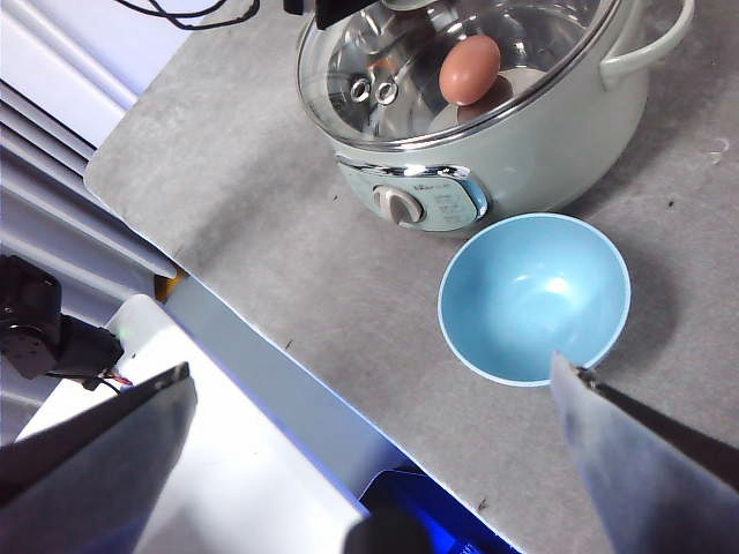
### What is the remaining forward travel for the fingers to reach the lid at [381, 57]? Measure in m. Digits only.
0.364

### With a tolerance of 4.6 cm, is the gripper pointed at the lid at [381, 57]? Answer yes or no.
No

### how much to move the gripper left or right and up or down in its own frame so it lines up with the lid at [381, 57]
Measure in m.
0.003 right, then 0.085 up

